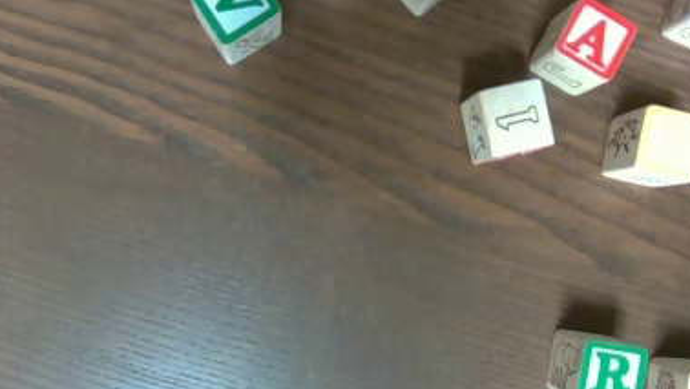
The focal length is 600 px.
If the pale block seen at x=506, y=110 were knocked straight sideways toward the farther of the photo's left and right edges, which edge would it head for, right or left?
left
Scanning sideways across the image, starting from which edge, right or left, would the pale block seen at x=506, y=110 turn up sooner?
right
